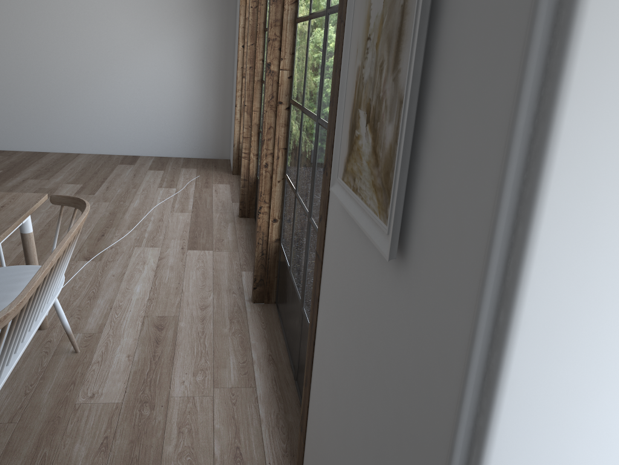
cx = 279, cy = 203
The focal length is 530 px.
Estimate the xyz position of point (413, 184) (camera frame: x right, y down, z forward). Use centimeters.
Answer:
(20, -3, 81)

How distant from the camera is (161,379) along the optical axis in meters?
2.55

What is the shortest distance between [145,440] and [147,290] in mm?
1388

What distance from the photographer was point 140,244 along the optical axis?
4.23m

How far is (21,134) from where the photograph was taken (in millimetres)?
7220

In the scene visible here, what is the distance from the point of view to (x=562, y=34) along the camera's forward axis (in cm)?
49

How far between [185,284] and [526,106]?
324 cm

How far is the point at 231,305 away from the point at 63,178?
3.55 metres

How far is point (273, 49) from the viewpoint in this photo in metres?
2.97

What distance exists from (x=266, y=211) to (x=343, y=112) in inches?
82.3

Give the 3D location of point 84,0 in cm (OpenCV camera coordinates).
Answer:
(-250, -260, 686)

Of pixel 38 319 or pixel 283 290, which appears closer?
pixel 38 319

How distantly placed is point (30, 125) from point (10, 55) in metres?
0.91

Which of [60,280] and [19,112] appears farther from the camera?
[19,112]

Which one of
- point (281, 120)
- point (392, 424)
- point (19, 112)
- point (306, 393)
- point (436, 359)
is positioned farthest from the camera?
point (19, 112)

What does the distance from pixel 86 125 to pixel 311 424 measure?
21.7ft

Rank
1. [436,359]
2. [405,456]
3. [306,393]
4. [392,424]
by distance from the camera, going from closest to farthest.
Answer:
[436,359] → [405,456] → [392,424] → [306,393]

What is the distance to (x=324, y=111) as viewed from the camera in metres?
2.13

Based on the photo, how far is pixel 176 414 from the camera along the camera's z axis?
7.60 feet

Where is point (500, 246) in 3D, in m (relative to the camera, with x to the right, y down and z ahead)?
(0.23, 0.04, 0.56)

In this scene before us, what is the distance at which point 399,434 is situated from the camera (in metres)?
0.84

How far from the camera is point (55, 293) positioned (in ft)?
7.68

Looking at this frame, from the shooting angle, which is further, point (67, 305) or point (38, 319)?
point (67, 305)
